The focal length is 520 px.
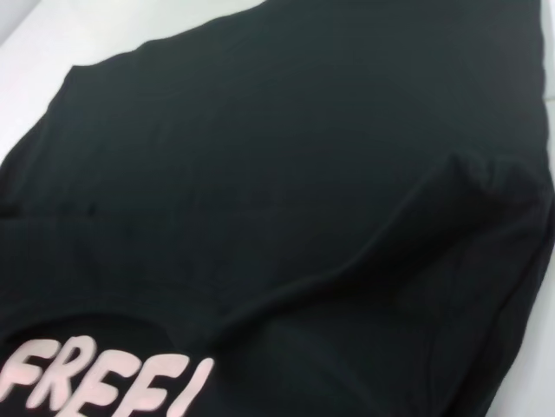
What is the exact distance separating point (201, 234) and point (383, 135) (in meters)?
0.14

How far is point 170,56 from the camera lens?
570 millimetres

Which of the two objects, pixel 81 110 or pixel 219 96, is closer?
pixel 219 96

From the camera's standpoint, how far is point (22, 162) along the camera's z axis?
1.830ft

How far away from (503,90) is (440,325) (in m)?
0.15

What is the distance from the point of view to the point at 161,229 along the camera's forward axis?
0.38m

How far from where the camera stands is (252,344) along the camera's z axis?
28.6cm

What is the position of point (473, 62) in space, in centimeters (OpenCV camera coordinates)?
(12.5, -9.7, 35.0)

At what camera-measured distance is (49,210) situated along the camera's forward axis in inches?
18.45

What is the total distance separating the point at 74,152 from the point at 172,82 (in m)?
0.12

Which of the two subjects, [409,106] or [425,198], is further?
[409,106]

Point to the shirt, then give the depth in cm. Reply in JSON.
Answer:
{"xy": [286, 174], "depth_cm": 36.1}

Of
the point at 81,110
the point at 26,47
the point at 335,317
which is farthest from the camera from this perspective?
the point at 26,47

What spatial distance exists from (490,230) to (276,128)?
18.6 cm

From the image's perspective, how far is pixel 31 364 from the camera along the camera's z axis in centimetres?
35.0

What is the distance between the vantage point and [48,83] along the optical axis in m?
0.68

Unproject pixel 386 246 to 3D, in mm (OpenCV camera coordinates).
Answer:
(56, 19, 282)

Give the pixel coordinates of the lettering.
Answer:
(97, 380)

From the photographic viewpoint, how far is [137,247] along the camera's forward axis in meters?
0.38
